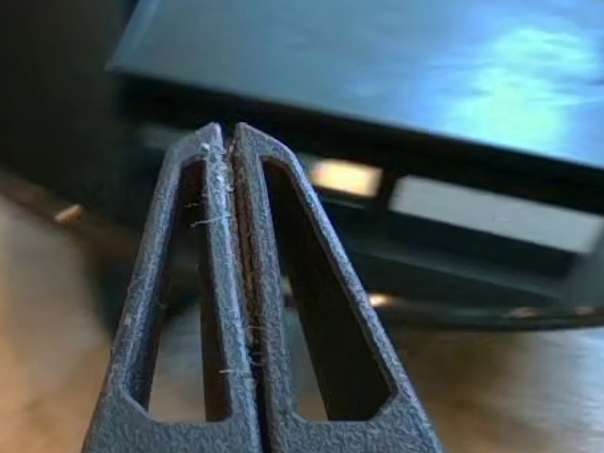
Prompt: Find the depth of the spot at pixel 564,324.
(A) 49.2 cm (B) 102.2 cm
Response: (A)

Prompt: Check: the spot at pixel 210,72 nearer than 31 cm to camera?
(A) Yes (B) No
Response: (B)

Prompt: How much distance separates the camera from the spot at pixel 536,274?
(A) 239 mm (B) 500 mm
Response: (B)

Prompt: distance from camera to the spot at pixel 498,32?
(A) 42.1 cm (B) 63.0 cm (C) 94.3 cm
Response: (B)

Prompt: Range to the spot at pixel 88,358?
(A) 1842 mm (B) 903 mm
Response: (B)

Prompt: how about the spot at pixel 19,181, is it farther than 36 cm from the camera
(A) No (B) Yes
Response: (B)

